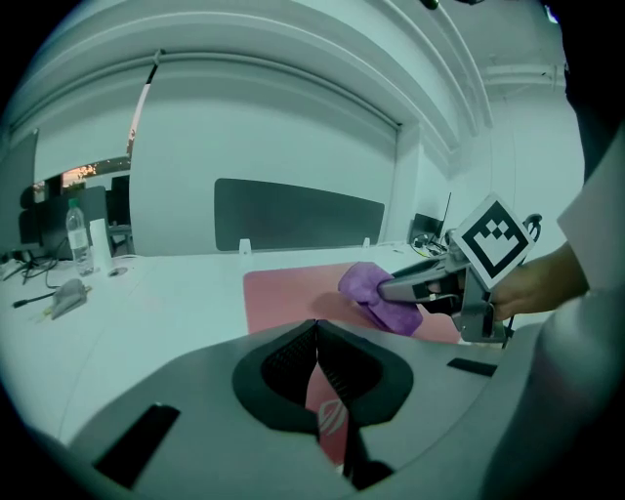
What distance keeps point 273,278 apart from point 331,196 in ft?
1.326

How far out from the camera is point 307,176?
2.568ft

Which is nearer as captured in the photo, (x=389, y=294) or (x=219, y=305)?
(x=389, y=294)

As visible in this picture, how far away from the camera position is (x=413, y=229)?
101.8cm

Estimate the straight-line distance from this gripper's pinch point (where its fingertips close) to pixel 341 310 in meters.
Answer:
0.182

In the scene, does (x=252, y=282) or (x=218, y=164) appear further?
(x=218, y=164)

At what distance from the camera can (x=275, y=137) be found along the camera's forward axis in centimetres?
63.8

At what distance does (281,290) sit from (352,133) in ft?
3.461

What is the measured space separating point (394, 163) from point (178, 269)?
1.531m

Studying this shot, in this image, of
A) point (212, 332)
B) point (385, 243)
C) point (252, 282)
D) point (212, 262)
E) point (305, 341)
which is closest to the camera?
point (305, 341)

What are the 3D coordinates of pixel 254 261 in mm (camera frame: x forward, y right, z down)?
(448, -189, 40)

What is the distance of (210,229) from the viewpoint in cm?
62.8

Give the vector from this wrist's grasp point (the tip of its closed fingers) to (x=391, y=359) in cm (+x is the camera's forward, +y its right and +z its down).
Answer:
(-5.6, 2.7, -0.2)

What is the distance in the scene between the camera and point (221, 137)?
521mm

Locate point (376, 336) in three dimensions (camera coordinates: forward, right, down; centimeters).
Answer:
(7.9, 3.9, 5.4)

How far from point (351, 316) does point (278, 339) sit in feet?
0.700

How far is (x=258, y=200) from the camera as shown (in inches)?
17.85

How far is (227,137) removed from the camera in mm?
535

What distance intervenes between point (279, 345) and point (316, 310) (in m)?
0.209

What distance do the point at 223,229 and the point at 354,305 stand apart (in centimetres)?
43.7

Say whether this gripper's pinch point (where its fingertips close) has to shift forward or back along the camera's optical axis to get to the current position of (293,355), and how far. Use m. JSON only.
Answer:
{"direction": "back", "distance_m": 0.035}

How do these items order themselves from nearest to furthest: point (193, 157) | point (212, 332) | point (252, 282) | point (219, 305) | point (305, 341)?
1. point (305, 341)
2. point (212, 332)
3. point (219, 305)
4. point (252, 282)
5. point (193, 157)

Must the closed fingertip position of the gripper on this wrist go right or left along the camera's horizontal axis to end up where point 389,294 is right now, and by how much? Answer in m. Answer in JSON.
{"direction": "right", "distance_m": 0.098}

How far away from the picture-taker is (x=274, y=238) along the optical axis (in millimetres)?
525

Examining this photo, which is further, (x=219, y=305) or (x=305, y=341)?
(x=219, y=305)

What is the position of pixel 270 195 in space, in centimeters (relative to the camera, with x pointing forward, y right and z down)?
(46.7, -14.7, -17.7)

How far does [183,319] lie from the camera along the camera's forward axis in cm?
18.4
